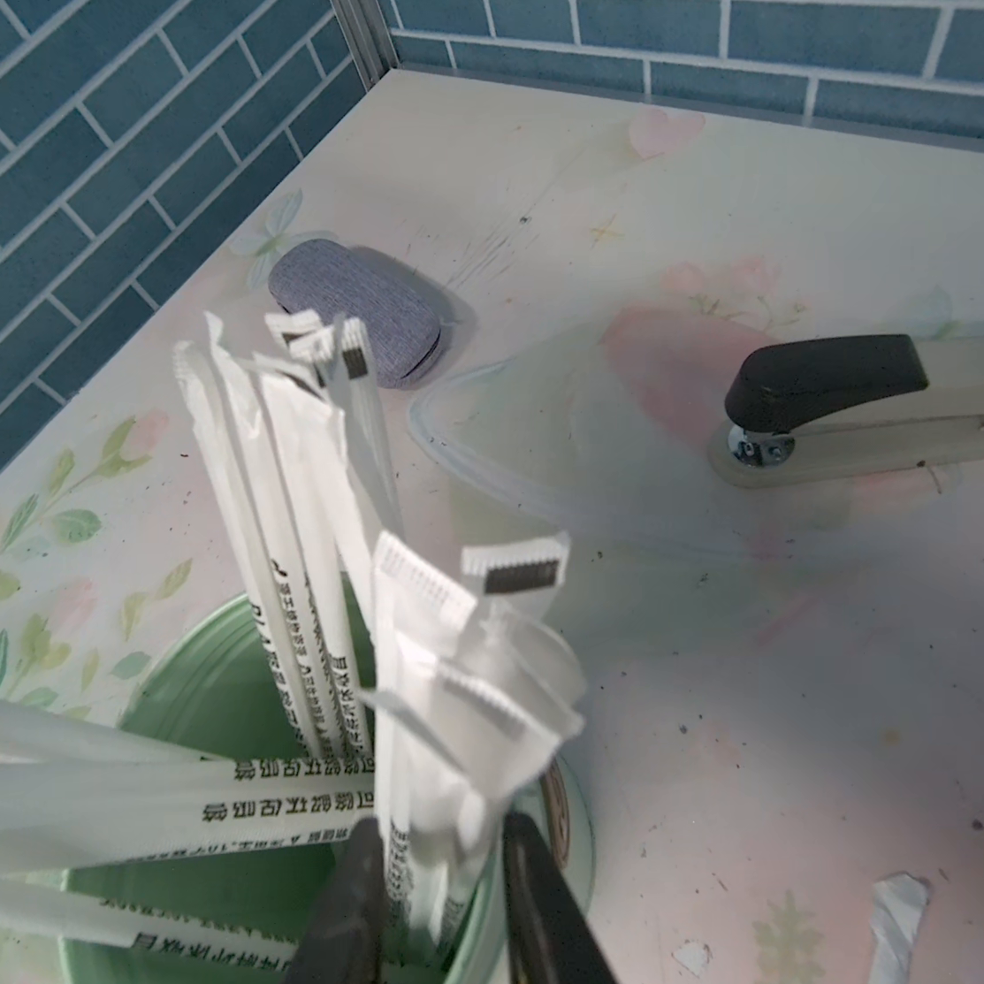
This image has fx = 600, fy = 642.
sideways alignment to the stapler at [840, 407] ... 16.5 cm right
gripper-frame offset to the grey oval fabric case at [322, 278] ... 7.6 cm left, 3.1 cm up, 37.0 cm forward
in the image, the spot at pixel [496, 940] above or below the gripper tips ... below
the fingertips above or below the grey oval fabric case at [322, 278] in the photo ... below
